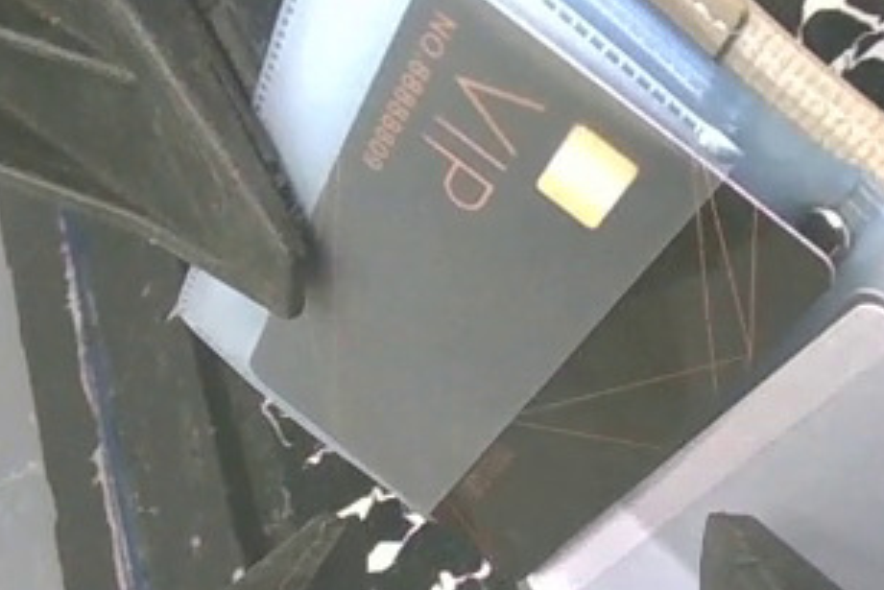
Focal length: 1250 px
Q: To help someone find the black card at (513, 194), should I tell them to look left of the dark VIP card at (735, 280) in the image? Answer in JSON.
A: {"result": "yes"}
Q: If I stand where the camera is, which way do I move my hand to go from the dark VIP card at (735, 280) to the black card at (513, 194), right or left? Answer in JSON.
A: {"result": "left"}
